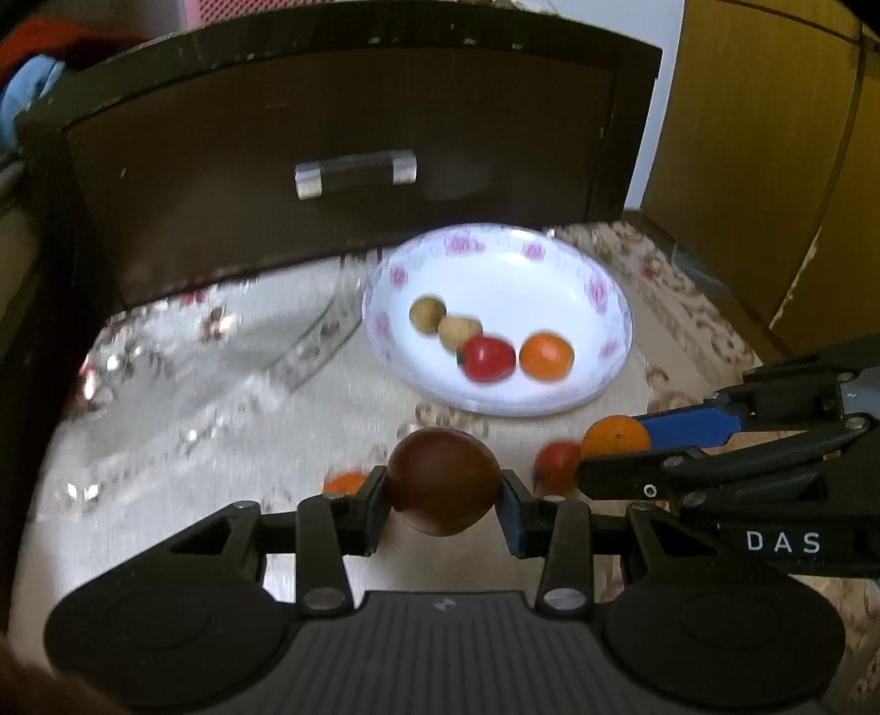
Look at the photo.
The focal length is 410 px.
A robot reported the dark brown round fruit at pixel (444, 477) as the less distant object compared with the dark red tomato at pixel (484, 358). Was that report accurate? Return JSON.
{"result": "yes"}
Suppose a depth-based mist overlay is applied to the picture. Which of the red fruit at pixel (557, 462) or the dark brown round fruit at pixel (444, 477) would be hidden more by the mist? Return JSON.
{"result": "the red fruit"}
